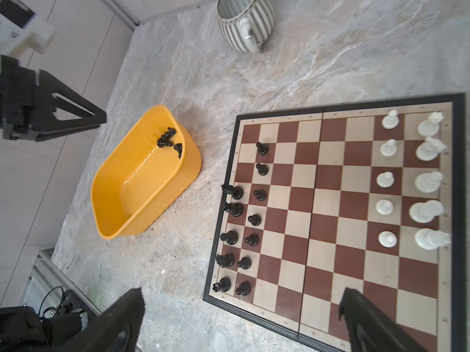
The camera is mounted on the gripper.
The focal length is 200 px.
Question: Please say if the yellow tray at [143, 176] is on the left or right of the tool.
Answer: Hmm, left.

Question: Is the black pawn at [244, 289] left or right of the gripper, and by how much, in m?
Answer: It's 0.007m right.

Question: How far forward until the jaws are level with the yellow tray, in m?
Answer: 0.362m along the approach axis.

Question: How far forward must the end effector still travel before its fingertips come level with the black pawn at [244, 289], in m?
Answer: 0.127m or so.

Question: How far forward is the board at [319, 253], measured from the fingertips along where the gripper points, in m?
Answer: The board is 0.128m ahead.

Question: Tell me if the board is further right than the fingers. Write 1 for yes and 0 for no.
Answer: 1

